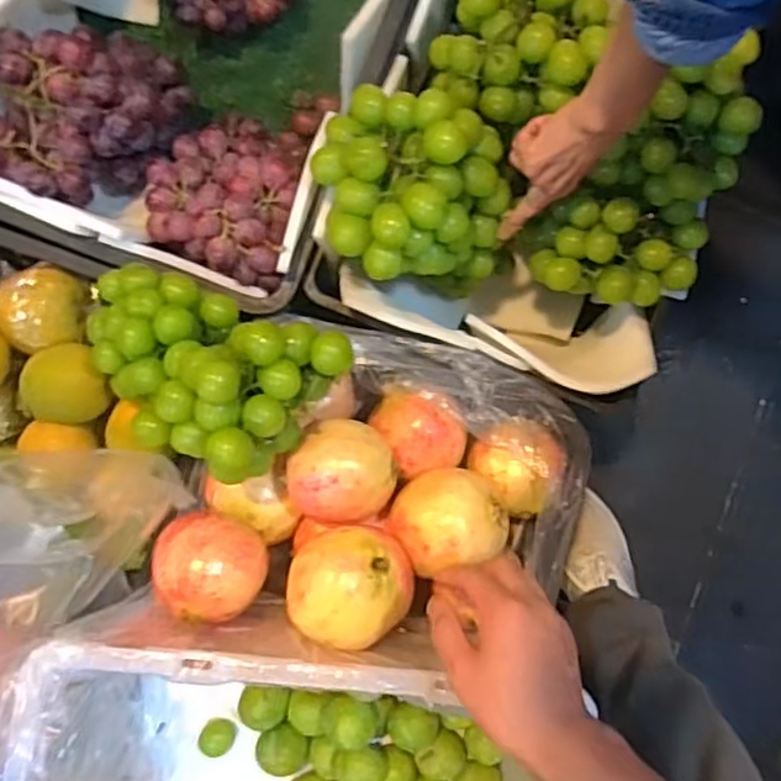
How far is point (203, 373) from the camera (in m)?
0.49
